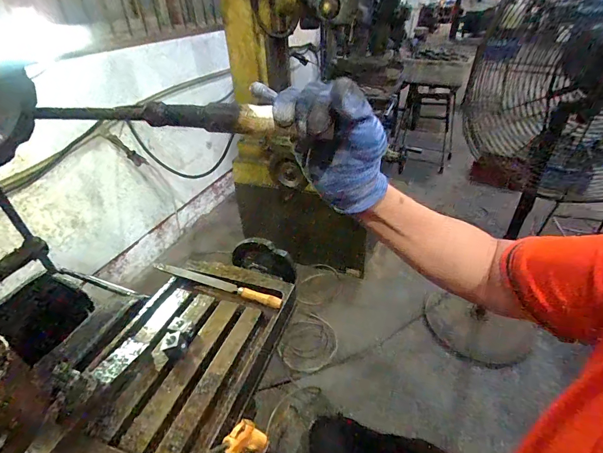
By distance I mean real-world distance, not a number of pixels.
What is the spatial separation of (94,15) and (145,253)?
1.25 m

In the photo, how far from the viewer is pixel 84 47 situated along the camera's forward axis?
5.578 feet

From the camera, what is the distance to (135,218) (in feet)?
6.21

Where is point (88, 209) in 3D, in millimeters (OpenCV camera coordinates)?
(-1025, -83, 1619)

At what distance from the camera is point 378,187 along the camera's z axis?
30.4 cm

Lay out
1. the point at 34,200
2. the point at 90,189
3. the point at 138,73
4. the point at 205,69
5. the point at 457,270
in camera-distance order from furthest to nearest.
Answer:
1. the point at 205,69
2. the point at 138,73
3. the point at 90,189
4. the point at 34,200
5. the point at 457,270

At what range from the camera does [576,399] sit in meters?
0.24

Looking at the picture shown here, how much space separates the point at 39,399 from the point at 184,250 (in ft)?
6.68

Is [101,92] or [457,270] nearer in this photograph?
[457,270]

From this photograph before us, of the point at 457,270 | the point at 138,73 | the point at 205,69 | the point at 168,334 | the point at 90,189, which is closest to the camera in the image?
the point at 457,270

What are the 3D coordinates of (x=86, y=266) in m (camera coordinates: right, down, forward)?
(-1.066, 0.200, 1.668)

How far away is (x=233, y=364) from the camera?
0.52m

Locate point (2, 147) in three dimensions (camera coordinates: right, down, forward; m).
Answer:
(-0.194, -0.051, 0.218)

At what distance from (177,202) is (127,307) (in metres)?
1.75

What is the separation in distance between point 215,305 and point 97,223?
4.545 ft

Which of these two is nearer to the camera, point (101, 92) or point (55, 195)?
point (55, 195)

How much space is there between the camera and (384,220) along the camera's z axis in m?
0.34

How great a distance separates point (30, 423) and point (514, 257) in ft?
1.85

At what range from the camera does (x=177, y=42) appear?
176.4cm

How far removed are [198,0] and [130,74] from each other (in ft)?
1.95

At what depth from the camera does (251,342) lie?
1.796 ft

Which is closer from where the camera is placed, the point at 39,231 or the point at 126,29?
the point at 39,231

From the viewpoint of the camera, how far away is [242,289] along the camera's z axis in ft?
1.98
